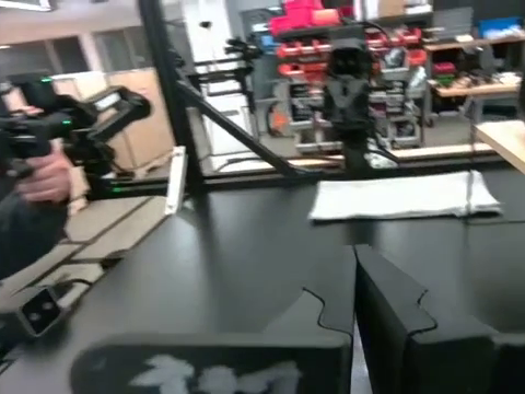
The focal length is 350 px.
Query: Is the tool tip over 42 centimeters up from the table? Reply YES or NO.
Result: NO.
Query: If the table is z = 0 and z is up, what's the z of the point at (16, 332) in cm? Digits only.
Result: 1.9
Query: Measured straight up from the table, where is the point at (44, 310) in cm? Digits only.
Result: 2.5
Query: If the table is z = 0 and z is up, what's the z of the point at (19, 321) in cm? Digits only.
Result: 3.3
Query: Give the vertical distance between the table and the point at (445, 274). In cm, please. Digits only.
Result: 0.0
